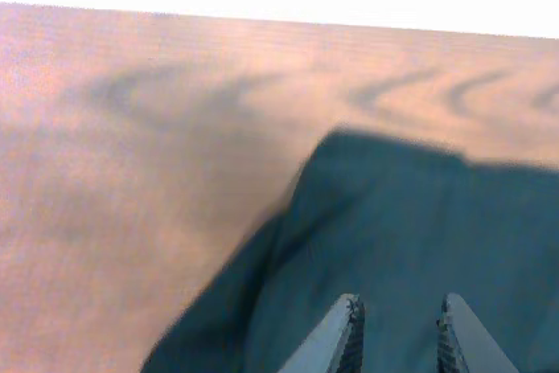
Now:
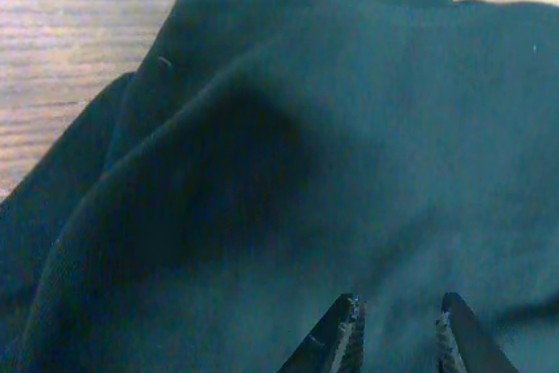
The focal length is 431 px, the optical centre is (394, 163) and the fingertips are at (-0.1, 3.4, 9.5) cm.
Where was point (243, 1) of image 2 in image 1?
[344, 166]
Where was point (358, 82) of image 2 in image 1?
[412, 216]
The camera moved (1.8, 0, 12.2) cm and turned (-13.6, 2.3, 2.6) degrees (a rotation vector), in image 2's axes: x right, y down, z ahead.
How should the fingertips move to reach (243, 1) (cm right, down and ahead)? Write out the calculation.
Match in image 1: (344, 166)
Lens distortion: small
Without the rotation = (344, 166) rotated by (13.6, -2.3, -2.6) degrees = (323, 64)
Parallax in x = 323 - 243 = 80 px
Pixels from centre = 323 - 394 = -71 px
Depth = (focal length × move right - pixels from centre × move ahead) / parallax = (431 × 1.8 - (-71) × 12.2) / 80 = (775.8 - (-866.2)) / 80 = 1642 / 80 = 20.5 cm
Right of the camera = (x - centre x) × depth / focal length = (243 - 394) × 20.5 / 431 = -7.2 cm
Down from the camera = (y - centre y) × depth / focal length = (1 - 163) × 20.5 / 431 = -7.7 cm
Offset = (right, down, depth) - fingertips = (-7.2, -7.7, 20.5) - (-0.1, 3.4, 9.5) = (-7.1, -11.1, 11.0) cm
Between the fingers? no
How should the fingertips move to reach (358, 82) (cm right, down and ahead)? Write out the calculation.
Match in image 1: (412, 216)
Lens distortion: small
Without the rotation = (412, 216) rotated by (13.6, -2.3, -2.6) degrees = (395, 113)
Parallax in x = 395 - 358 = 37 px
Pixels from centre = 395 - 394 = 1 px
Depth = (focal length × move right - pixels from centre × move ahead) / parallax = (431 × 1.8 - 1 × 12.2) / 37 = (775.8 - 12.2) / 37 = 763.6 / 37 = 20.6 cm
Right of the camera = (x - centre x) × depth / focal length = (358 - 394) × 20.6 / 431 = -1.7 cm
Down from the camera = (y - centre y) × depth / focal length = (82 - 163) × 20.6 / 431 = -3.9 cm
Offset = (right, down, depth) - fingertips = (-1.7, -3.9, 20.6) - (-0.1, 3.4, 9.5) = (-1.6, -7.3, 11.1) cm
Between the fingers? no
